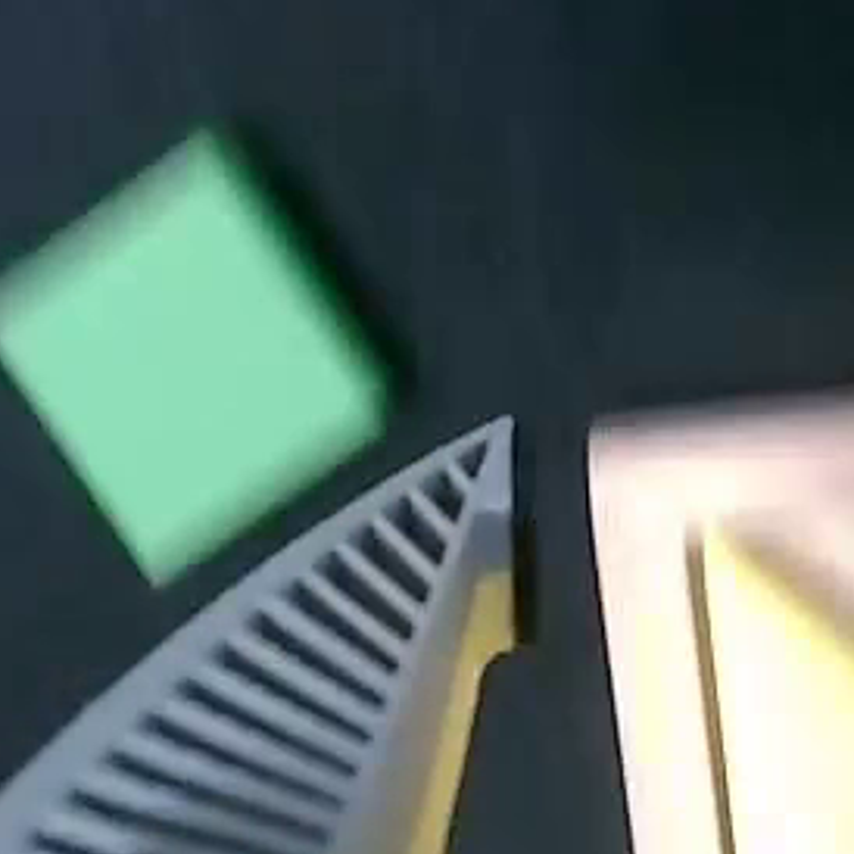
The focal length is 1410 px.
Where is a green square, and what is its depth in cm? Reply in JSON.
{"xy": [185, 347], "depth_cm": 16.1}
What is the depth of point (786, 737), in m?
0.154
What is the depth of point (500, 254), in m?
0.158
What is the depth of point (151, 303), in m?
0.161
